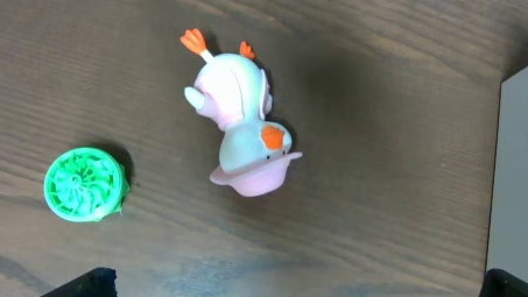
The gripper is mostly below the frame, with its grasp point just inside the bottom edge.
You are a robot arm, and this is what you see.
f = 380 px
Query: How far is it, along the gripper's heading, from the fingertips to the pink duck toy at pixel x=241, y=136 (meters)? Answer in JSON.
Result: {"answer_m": 0.163}
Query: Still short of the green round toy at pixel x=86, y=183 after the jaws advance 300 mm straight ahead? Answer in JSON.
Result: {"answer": false}
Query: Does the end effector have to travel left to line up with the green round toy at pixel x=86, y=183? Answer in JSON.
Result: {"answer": true}
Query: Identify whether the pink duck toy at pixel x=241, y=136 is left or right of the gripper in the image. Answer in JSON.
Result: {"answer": "left"}
